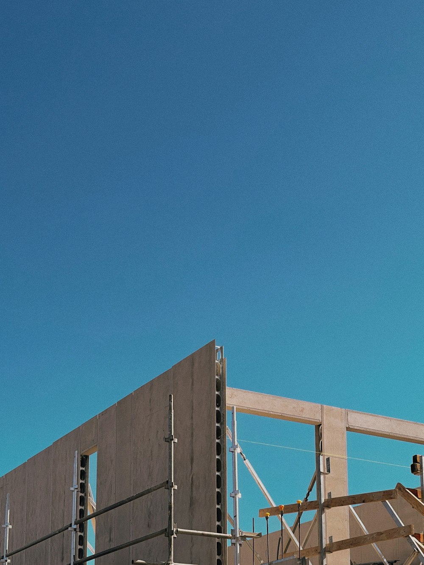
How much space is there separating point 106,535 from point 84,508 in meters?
1.46

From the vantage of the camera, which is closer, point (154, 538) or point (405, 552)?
point (154, 538)

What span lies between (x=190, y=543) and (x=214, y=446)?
1505mm

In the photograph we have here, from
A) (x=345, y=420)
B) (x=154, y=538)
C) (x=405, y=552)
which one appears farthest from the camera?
(x=405, y=552)

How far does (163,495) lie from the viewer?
12.6 m

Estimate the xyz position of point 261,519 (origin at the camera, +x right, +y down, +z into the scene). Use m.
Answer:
(0.94, 4.45, 15.74)

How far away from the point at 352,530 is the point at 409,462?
4888mm

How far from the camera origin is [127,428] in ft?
46.9

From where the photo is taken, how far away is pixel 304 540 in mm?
14992

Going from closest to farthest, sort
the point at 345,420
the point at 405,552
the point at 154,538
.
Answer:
the point at 154,538
the point at 345,420
the point at 405,552

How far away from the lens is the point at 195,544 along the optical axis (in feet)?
38.5

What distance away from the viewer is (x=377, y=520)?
19.7 m

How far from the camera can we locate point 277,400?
14695 mm

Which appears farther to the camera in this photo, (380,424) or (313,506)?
(380,424)

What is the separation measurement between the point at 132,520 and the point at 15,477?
6.64 metres

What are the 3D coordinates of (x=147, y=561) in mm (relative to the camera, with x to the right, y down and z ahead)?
(-933, 4030, 12062)

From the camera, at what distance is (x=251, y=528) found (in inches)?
686

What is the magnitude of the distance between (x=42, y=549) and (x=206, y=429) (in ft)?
24.1

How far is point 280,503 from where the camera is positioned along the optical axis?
1478 cm

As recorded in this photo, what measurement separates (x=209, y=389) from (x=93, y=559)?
4333mm

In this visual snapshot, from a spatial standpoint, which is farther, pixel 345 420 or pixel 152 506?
pixel 345 420

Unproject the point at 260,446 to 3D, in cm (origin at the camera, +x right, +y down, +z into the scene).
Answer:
(82, 274, 1392)

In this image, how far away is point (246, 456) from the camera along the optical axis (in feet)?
45.0
